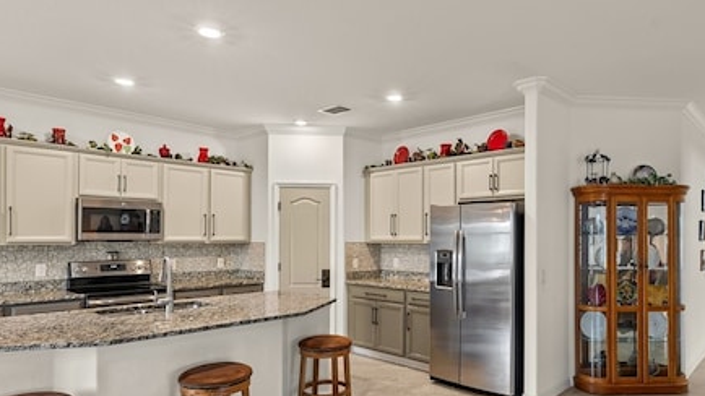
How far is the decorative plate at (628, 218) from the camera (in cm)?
466.4
